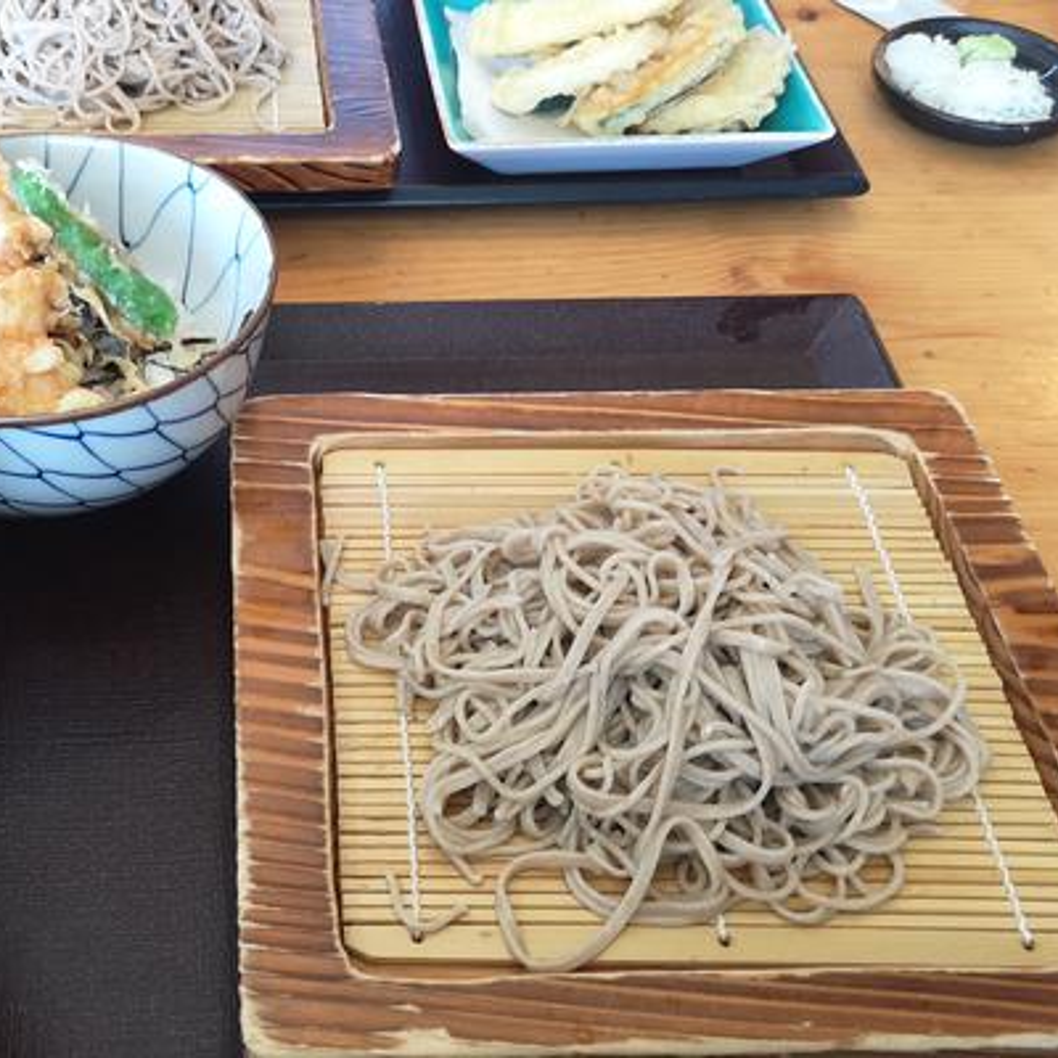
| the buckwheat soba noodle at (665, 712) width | 16 cm |
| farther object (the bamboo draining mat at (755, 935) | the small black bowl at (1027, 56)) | The small black bowl |
